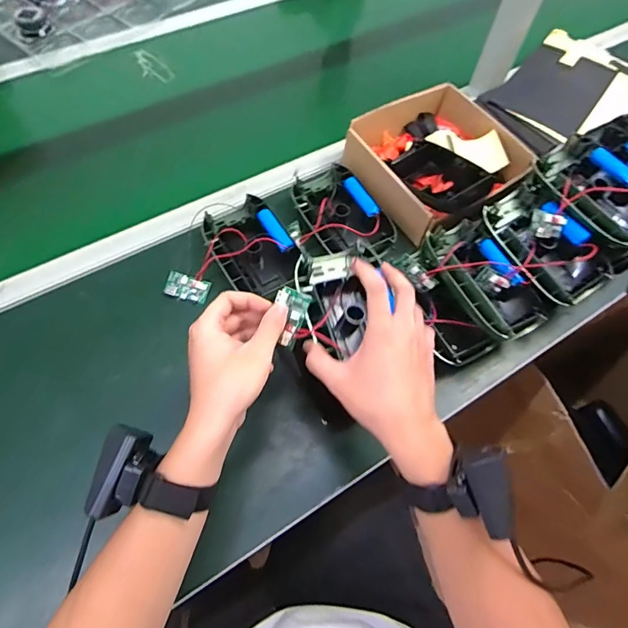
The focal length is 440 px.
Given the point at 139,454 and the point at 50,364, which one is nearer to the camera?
the point at 139,454

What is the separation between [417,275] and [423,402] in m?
0.198

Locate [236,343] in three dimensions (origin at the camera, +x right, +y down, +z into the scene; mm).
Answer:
(-67, 26, 385)

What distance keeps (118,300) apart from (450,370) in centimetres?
42.6

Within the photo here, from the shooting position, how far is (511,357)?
1.818 ft

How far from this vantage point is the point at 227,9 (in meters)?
0.900

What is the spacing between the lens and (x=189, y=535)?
0.365 metres

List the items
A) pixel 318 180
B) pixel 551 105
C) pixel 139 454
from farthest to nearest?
pixel 551 105 → pixel 318 180 → pixel 139 454

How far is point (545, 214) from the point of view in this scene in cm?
53.1

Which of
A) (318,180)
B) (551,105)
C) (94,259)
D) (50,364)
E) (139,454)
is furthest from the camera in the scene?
(551,105)

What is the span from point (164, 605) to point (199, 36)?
0.917m

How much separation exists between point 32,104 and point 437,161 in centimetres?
73.0

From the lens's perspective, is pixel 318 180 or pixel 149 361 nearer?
pixel 149 361

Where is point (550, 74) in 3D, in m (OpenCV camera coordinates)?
(0.430, -0.436, 0.802)

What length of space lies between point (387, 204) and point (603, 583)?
71.5cm

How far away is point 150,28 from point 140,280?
564 millimetres

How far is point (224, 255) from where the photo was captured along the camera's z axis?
22.16 inches

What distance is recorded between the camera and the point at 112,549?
0.346 meters

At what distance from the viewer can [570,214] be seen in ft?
1.779

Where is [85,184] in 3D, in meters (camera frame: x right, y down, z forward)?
(-0.388, -0.219, 0.750)

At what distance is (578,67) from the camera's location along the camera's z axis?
815mm

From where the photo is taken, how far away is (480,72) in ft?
2.481

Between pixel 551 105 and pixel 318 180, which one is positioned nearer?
pixel 318 180
